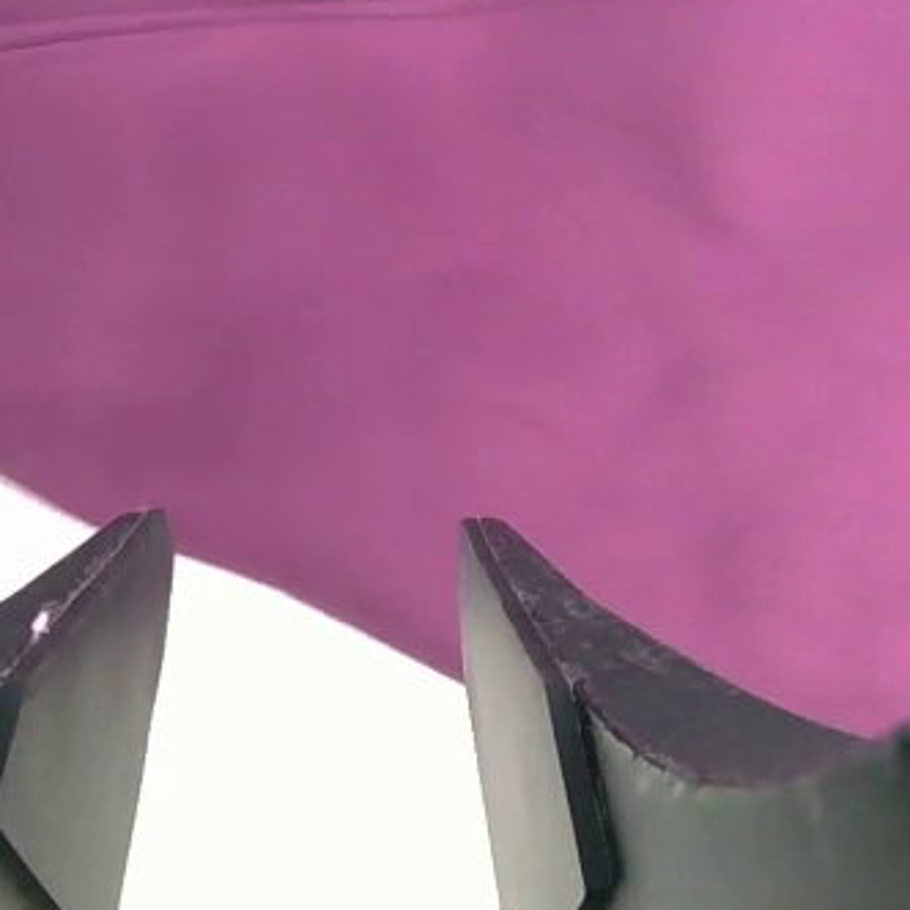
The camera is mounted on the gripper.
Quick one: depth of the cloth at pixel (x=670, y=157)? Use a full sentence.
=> The z-distance from the camera to the cloth is 9 inches.
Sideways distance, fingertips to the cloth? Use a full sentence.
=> Compared with the fingertips, the cloth sits off to the side by 3 inches to the right.
